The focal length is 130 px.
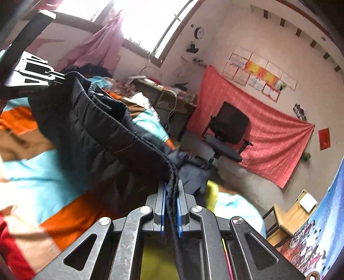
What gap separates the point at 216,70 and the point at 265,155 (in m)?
1.382

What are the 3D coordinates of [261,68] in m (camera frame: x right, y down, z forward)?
(1.343, -1.186, 1.326)

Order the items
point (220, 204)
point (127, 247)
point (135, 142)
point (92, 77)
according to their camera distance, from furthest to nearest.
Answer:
1. point (92, 77)
2. point (220, 204)
3. point (135, 142)
4. point (127, 247)

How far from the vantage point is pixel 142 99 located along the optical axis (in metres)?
0.831

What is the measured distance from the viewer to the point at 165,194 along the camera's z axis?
0.321 ft

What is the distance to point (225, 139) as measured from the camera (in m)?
1.630

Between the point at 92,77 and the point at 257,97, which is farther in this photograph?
the point at 257,97

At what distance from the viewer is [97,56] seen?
2.004 ft

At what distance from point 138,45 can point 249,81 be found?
154.3 cm

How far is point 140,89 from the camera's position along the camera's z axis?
1004 mm

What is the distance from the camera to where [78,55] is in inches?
20.87

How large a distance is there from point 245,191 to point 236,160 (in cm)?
80.3

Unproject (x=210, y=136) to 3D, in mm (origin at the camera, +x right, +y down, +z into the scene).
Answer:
(448, -143, 1424)

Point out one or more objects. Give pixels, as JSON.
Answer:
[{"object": "jacket", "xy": [90, 129]}]

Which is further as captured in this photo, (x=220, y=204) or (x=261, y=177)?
(x=261, y=177)

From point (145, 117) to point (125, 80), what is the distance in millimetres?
621

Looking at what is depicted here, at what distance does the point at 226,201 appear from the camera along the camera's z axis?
48.2cm

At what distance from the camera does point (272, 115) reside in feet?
4.452
